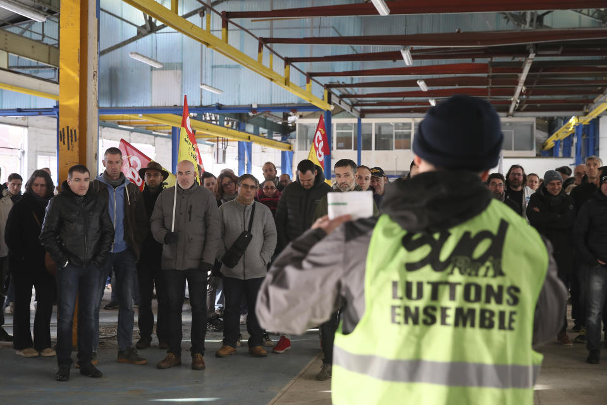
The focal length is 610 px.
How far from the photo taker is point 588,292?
5.50 metres

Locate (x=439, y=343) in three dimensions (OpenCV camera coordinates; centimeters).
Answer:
(29, 30, 132)

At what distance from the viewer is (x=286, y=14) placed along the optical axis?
30.2ft

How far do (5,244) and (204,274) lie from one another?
2.26 metres

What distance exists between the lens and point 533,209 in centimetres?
629

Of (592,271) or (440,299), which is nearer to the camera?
(440,299)

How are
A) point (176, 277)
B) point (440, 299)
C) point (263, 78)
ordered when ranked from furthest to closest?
1. point (263, 78)
2. point (176, 277)
3. point (440, 299)

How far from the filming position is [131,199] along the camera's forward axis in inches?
217

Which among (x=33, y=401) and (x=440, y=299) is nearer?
(x=440, y=299)

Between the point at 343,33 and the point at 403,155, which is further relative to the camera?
the point at 403,155

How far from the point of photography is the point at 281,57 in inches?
431

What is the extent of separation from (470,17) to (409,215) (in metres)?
19.1

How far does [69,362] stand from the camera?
4.82 meters

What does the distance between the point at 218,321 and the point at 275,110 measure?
11255 millimetres

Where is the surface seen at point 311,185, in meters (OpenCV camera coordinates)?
(0.07, -0.16, 5.69)

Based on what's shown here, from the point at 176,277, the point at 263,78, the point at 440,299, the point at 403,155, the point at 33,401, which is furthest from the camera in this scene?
the point at 403,155

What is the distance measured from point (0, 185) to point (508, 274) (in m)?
6.07

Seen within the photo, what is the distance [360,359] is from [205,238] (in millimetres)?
4102

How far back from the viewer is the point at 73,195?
4.92m

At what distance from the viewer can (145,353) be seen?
18.8ft

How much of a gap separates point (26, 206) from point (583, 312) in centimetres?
566

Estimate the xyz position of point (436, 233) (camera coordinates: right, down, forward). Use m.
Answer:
(0.29, 0.07, 1.32)

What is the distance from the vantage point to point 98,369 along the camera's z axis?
5172mm
